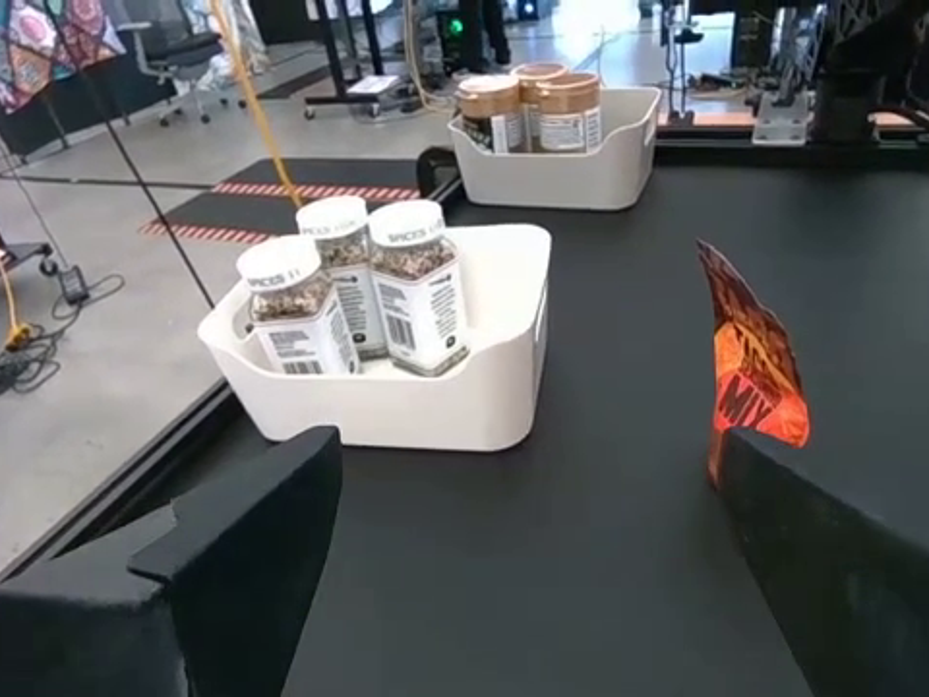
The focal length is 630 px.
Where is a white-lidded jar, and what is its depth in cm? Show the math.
Position in the image: (300, 328)
Opposite edges: (251, 324), (337, 299)
Apparent size = √((337 − 251)² + (324 − 299)²) = 90 px
Actual size ≈ 5.1 cm
Distance = focal length × actual size / apparent size = 630 × 5.1 / 90 = 35.7 cm
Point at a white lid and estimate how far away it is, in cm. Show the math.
Position in the image: (409, 223)
Opposite edges: (369, 230), (442, 218)
Apparent size = √((442 − 369)² + (230 − 218)²) = 74 px
Actual size ≈ 4.4 cm
Distance = focal length × actual size / apparent size = 630 × 4.4 / 74 = 37.5 cm
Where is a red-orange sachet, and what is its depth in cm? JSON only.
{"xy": [761, 403], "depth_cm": 28.3}
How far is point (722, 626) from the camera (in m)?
0.262
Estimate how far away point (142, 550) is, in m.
0.063
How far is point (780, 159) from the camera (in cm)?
63.9
